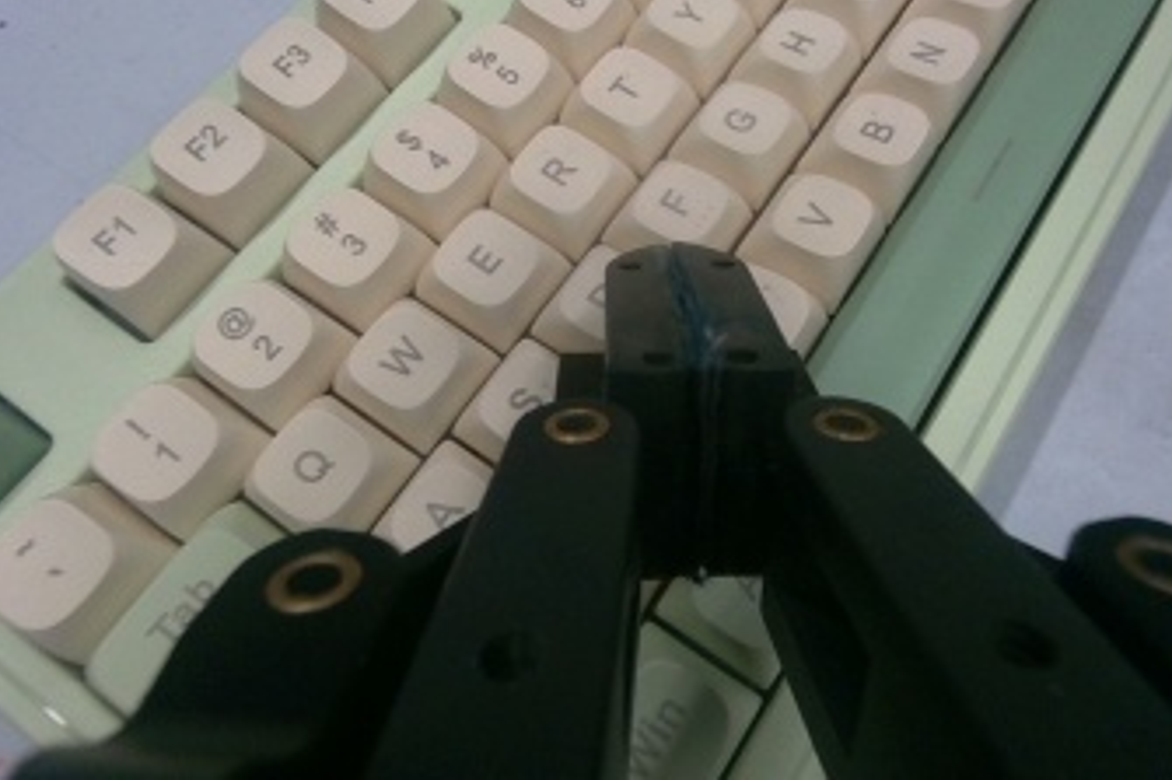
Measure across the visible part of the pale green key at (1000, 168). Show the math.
True size ≈ 1.7 cm
Opposite edges: (948, 138), (1045, 194)
Size in pixels = √((1045 - 948)² + (194 - 138)²) = 112 px
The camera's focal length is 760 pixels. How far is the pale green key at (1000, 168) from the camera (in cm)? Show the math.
Depth = focal length · true size / size in pixels = 760 · 1.7 / 112 = 11.5 cm
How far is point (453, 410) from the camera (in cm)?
10.8
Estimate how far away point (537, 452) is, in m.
0.073
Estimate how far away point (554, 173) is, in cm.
11.8
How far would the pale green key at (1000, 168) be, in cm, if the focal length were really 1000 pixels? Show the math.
Depth = focal length · true size / size in pixels = 1000 · 1.7 / 112 = 15.2 cm
